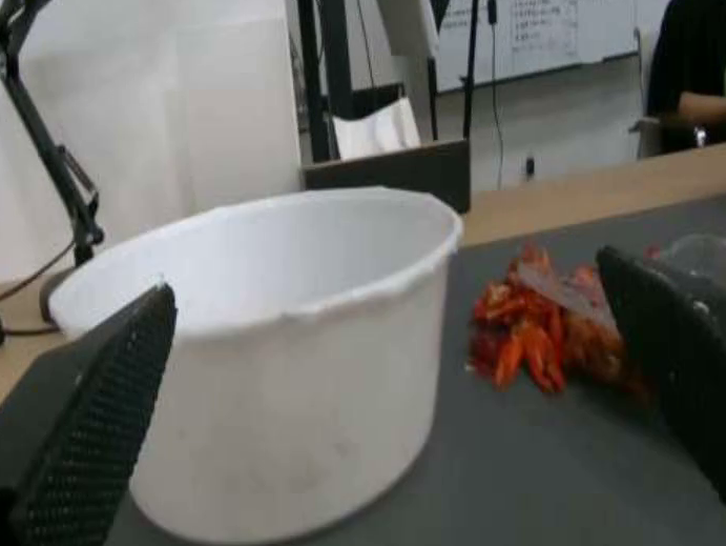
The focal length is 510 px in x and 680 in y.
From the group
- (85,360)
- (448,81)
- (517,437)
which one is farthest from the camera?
(448,81)

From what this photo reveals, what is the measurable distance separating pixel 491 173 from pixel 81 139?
8.073 feet

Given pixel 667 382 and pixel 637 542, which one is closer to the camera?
pixel 667 382

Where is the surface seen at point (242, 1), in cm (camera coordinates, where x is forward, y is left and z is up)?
(72.1, 17.6, 29.6)

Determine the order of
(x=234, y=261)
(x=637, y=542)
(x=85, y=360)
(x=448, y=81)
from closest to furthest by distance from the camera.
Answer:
(x=85, y=360)
(x=637, y=542)
(x=234, y=261)
(x=448, y=81)

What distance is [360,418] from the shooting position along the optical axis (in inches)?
9.42

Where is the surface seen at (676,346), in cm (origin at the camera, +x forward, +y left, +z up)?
(9.7, -5.7, -1.0)

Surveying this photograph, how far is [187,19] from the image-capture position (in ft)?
2.344

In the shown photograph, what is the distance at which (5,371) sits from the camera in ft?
1.518

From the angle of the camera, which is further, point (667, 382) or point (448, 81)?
point (448, 81)

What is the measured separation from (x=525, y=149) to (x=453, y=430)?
2779 mm

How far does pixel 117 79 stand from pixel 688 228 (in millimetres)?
735

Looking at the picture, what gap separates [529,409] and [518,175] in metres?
2.748

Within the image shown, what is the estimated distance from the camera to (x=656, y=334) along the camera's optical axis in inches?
4.05

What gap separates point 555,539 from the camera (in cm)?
23.2

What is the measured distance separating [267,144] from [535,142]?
2.453 m

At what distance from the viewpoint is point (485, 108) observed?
9.173 feet

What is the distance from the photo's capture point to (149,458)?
0.796 ft

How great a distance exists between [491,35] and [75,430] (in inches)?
108.80

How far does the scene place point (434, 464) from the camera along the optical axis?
0.285 m

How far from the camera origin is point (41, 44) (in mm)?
688

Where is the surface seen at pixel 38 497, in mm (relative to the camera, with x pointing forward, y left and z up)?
(67, 44, -23)

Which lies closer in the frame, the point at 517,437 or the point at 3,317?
the point at 517,437
